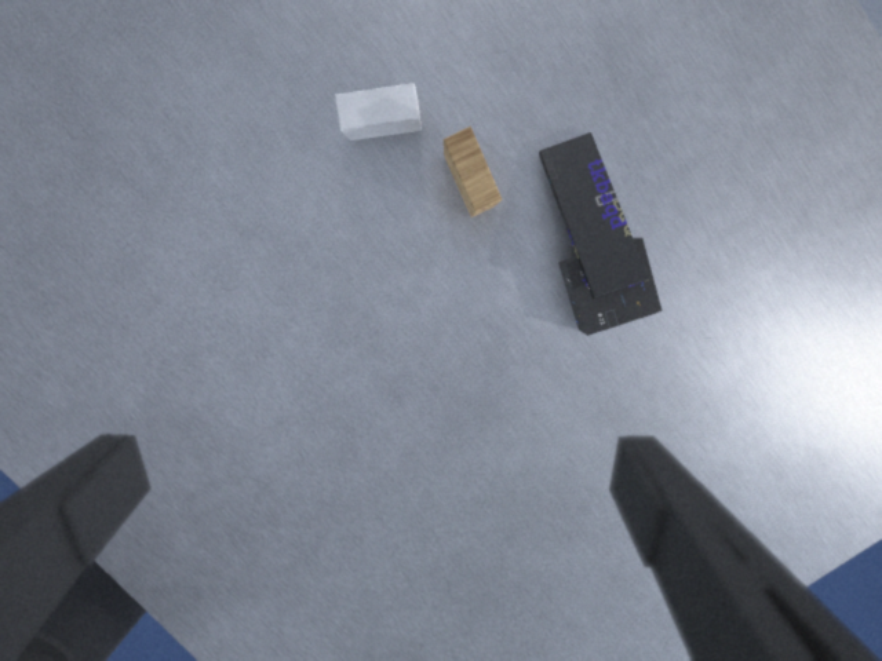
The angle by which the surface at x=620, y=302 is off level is 0°.
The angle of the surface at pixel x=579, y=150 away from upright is 73°.
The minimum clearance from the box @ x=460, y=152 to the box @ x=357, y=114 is 2.5cm.
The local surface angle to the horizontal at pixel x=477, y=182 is 0°.
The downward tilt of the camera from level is 80°.
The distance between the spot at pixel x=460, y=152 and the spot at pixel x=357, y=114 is 8.1cm.
